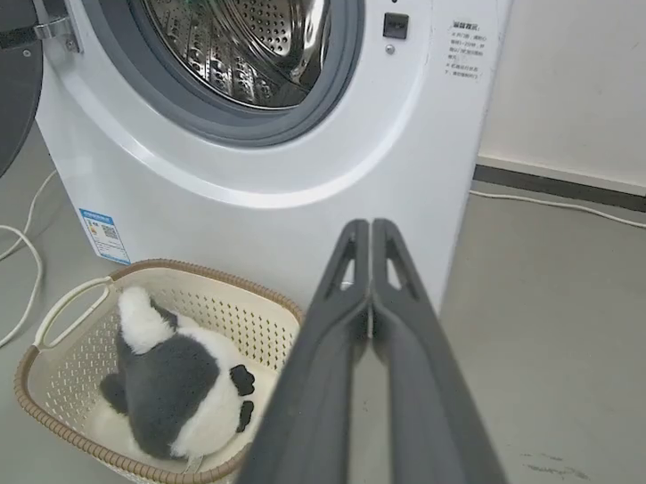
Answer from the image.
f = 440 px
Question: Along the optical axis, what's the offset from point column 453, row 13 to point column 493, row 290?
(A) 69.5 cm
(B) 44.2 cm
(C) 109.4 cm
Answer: (B) 44.2 cm

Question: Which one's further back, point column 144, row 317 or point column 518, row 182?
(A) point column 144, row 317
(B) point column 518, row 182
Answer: (B) point column 518, row 182

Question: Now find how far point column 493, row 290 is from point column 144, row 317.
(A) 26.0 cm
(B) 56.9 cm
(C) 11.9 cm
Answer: (B) 56.9 cm

